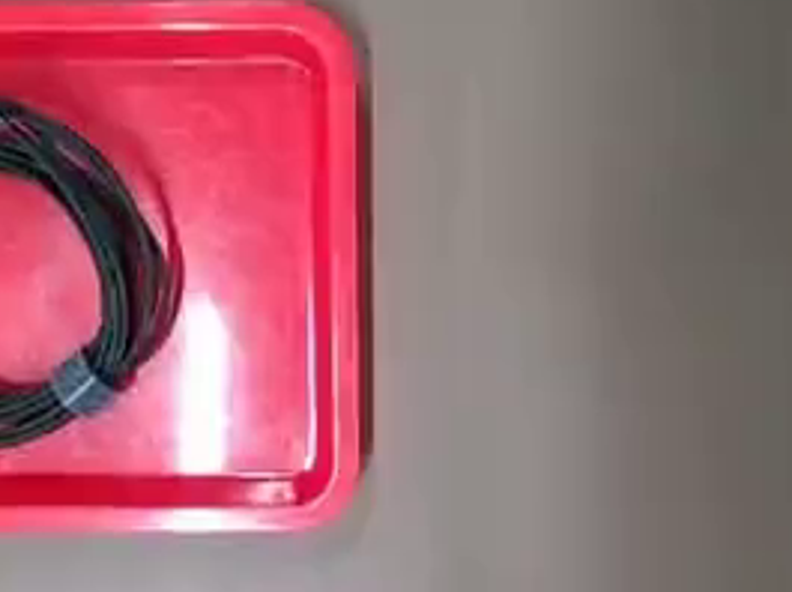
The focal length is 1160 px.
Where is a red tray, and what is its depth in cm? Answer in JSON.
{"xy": [216, 100], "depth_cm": 59.1}
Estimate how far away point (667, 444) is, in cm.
62.0
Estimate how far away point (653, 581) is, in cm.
63.4
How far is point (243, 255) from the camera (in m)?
0.606
